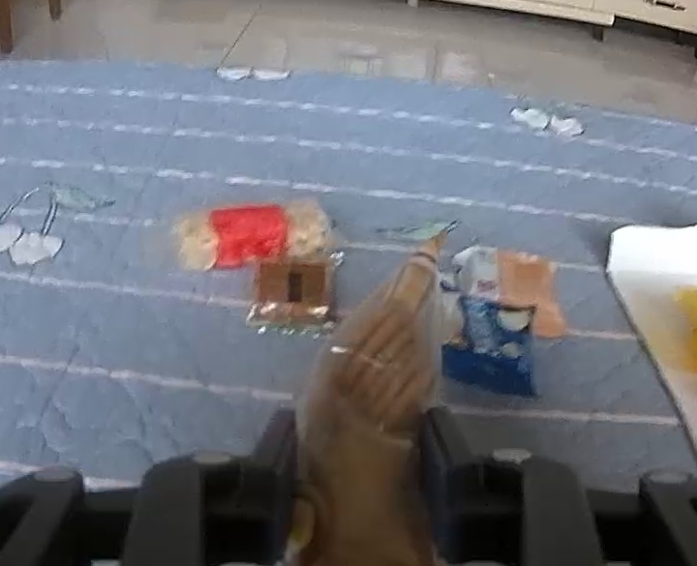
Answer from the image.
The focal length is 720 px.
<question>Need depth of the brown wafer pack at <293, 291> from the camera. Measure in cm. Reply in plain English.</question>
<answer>The distance between the lens and the brown wafer pack at <293, 291> is 36.6 cm.</answer>
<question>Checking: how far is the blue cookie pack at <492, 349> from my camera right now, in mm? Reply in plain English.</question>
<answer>The estimated depth of the blue cookie pack at <492, 349> from the camera is 331 mm.</answer>
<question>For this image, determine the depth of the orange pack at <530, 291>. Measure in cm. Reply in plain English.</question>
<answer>The depth of the orange pack at <530, 291> is 37.8 cm.</answer>
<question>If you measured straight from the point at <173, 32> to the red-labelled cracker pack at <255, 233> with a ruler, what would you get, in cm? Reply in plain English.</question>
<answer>The estimated distance from the red-labelled cracker pack at <255, 233> to the point at <173, 32> is 191.1 cm.</answer>
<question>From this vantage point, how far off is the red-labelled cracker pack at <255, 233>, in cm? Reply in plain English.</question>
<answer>In this image, the depth of the red-labelled cracker pack at <255, 233> is roughly 39.2 cm.</answer>
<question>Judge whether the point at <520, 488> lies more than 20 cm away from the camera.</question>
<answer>No</answer>
